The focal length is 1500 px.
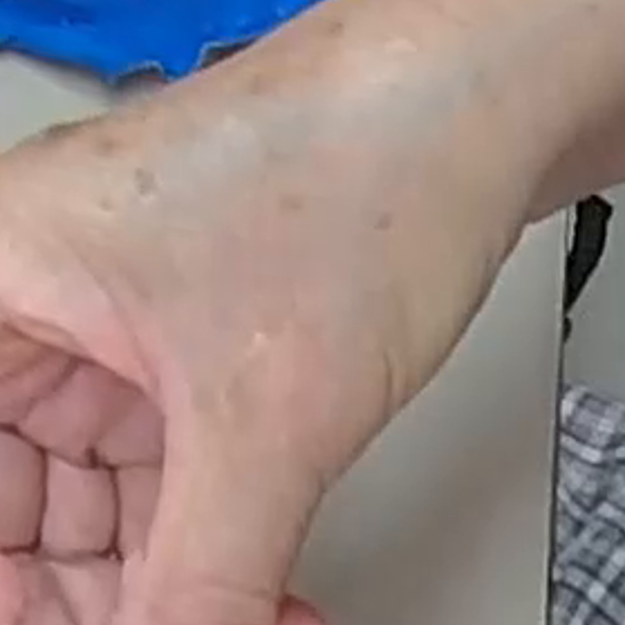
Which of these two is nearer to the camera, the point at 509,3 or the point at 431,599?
the point at 509,3

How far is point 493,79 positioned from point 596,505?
256 mm

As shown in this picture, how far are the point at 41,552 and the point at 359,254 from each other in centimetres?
7.3

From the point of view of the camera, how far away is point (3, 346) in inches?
7.87

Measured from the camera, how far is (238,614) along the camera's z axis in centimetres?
20.0

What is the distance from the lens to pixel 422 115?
0.200 meters

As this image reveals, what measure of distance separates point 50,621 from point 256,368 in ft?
0.183

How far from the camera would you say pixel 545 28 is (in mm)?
209

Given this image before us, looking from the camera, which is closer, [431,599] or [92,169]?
[92,169]

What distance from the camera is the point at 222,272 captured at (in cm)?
19.9

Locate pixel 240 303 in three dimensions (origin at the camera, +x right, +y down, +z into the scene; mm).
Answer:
(-9, -1, 198)

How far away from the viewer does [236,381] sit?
0.649ft

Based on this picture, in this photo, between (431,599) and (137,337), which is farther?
(431,599)

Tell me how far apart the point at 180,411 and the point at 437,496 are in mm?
108

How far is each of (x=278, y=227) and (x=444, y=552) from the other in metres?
0.117

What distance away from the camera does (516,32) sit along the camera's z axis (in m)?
0.208

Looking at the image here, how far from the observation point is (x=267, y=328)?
19.6 centimetres

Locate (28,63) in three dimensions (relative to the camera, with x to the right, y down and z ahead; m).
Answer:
(-0.075, -0.065, 0.389)

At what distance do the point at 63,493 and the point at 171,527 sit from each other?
0.039 m

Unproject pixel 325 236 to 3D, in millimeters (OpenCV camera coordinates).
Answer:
(2, -10, 197)

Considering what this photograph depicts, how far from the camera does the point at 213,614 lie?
199 millimetres
